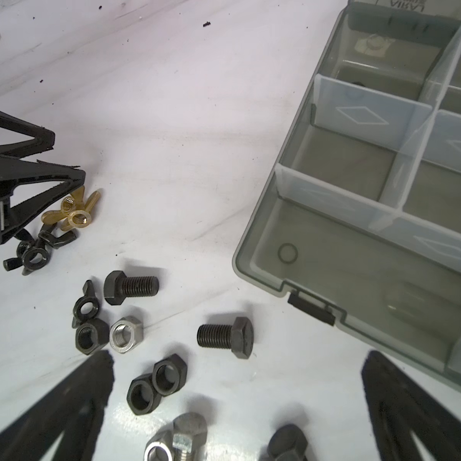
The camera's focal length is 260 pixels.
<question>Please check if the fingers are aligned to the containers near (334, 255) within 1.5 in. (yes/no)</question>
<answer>no</answer>
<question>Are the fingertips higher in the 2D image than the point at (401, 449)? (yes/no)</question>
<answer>Yes.</answer>
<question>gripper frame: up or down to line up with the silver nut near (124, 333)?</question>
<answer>It's down in the gripper's frame.</answer>
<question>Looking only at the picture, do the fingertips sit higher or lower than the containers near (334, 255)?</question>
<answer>The fingertips are lower in the picture.</answer>
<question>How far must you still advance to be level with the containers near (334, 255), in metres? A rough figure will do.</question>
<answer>About 0.11 m, forward only.</answer>
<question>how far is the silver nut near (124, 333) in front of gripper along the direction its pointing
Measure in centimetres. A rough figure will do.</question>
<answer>10 cm ahead.</answer>
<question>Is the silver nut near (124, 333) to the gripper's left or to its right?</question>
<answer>Should be left.</answer>
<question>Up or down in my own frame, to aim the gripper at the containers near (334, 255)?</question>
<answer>Move the gripper down.</answer>
